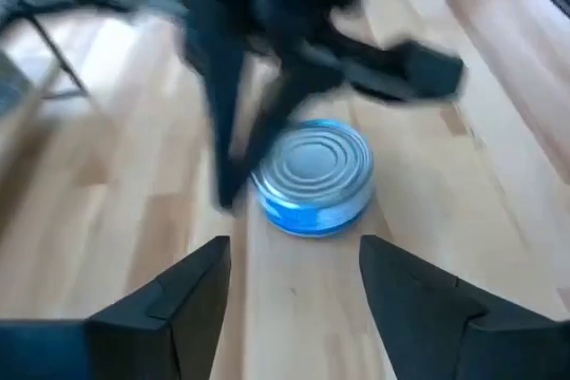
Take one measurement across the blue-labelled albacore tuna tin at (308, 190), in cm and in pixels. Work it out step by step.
True size: about 8.4 cm
Endpoints: (281, 229), (353, 130)
Size in the image = sqrt((353 - 281)^2 + (229 - 130)^2) = 122 px
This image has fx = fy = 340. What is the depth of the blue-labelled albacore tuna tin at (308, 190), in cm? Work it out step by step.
Depth = focal length * true size / size in the image = 340 * 8.4 / 122 = 23.4 cm
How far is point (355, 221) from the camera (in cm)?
23.4
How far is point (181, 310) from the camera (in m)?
0.062
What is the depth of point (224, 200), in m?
0.162
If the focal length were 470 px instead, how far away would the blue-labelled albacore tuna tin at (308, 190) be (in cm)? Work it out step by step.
Depth = focal length * true size / size in the image = 470 * 8.4 / 122 = 32.4 cm
